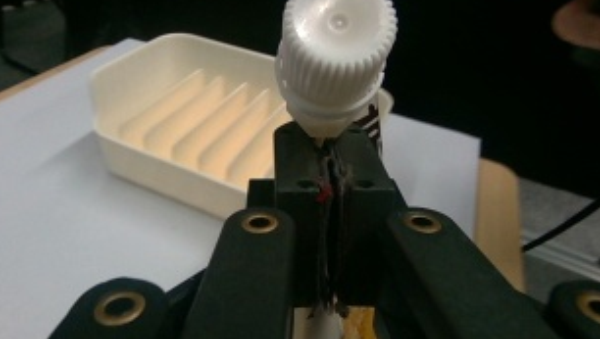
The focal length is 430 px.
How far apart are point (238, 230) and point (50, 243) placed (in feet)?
0.997

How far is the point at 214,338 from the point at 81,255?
0.303 m

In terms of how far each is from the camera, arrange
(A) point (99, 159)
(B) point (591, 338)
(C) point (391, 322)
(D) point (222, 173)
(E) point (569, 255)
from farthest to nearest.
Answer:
(E) point (569, 255), (A) point (99, 159), (D) point (222, 173), (C) point (391, 322), (B) point (591, 338)

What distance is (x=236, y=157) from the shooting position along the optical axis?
32.6 centimetres

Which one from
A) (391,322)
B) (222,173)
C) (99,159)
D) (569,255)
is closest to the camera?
(391,322)

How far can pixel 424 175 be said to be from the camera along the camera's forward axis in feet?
1.461

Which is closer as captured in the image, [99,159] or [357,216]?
[357,216]

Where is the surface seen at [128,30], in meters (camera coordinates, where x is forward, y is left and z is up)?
(1.270, 0.534, 0.433)

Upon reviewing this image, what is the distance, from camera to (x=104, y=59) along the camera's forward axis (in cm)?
54.7

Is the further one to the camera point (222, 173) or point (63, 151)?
point (63, 151)

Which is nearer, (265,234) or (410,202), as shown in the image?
(265,234)

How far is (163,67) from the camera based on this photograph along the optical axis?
0.414 metres

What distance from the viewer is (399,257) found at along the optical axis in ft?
0.220

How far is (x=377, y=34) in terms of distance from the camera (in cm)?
8.0

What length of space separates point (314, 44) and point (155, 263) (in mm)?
275

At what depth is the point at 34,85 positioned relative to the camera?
1.562 ft

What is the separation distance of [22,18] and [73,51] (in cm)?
92.3

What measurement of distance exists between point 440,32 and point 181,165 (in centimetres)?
63.4

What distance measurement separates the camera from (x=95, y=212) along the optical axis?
342 millimetres

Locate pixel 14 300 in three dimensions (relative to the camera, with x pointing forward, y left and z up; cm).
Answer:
(27.3, 18.7, -8.6)

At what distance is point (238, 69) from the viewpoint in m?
0.414

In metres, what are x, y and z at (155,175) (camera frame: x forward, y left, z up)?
(0.343, 0.118, -0.005)

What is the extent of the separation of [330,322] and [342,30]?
0.058 metres
